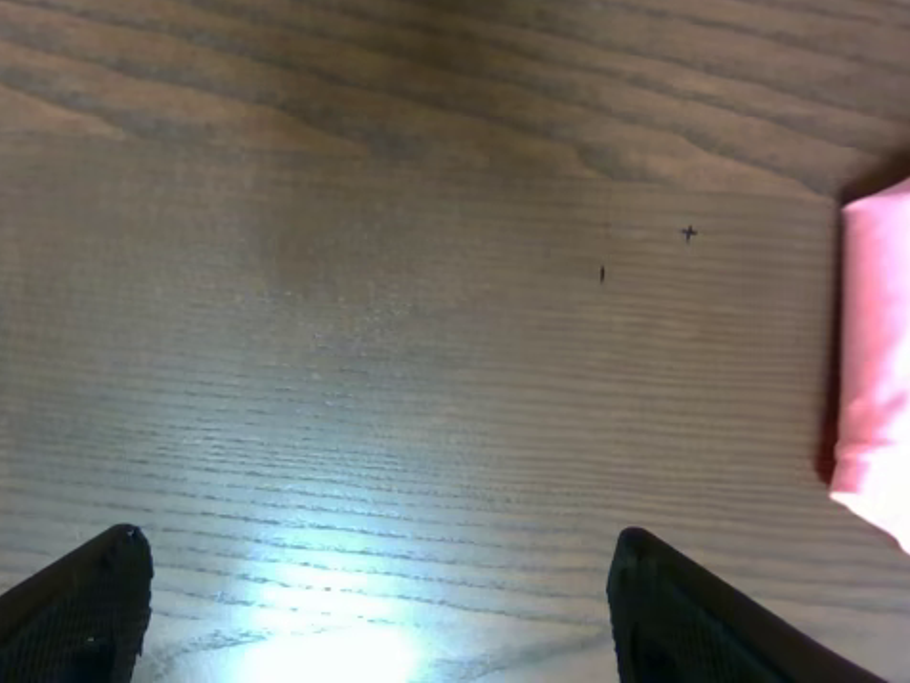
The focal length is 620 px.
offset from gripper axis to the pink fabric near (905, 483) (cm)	21.2 to the right, then 8.6 down
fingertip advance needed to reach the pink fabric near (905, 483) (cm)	12.4
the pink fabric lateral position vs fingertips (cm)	21.2 to the right
